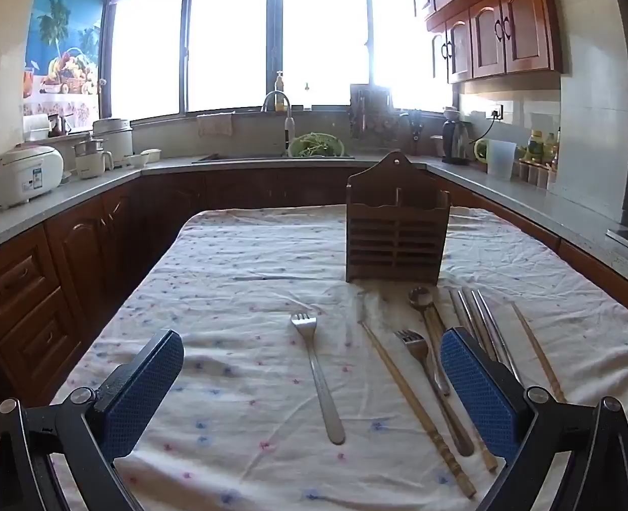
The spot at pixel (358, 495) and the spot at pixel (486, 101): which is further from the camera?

spot at pixel (486, 101)

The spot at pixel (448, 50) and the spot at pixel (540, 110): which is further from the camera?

spot at pixel (448, 50)

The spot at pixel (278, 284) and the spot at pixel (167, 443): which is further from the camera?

spot at pixel (278, 284)

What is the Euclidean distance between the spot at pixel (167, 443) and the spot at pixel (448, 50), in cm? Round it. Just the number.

204

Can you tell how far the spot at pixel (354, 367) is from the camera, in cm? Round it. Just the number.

30

